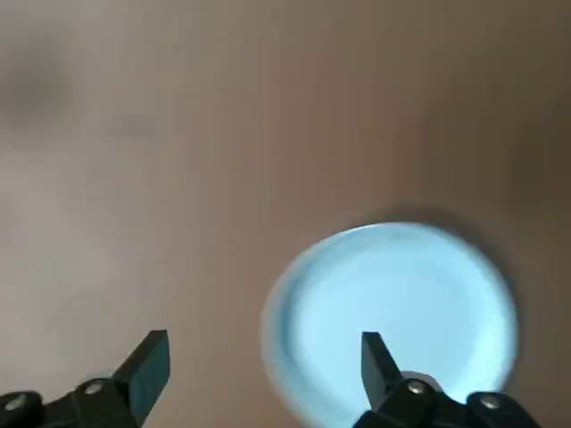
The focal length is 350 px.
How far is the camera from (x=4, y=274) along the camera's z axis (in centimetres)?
31.8

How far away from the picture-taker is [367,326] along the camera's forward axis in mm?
289

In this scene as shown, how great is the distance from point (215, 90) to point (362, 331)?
0.233m

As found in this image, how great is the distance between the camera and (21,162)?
0.302m

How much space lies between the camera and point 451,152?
0.266 m

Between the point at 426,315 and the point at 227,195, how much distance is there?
0.191 m

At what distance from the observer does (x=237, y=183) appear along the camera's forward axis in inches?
11.24

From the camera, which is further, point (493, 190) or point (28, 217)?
point (28, 217)

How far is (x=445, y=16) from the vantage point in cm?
25.4

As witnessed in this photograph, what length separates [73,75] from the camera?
28.7 centimetres

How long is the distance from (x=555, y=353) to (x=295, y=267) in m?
0.222

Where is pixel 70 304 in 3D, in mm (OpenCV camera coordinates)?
(-198, 82, 315)

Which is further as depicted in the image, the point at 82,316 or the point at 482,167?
the point at 82,316

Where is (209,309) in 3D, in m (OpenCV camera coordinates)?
(-0.068, 0.083, 0.302)

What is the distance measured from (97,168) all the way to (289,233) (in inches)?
6.87

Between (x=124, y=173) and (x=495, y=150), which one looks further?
(x=124, y=173)

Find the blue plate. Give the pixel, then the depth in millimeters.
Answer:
[393,312], 285 millimeters

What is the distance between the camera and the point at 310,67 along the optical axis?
0.879 feet
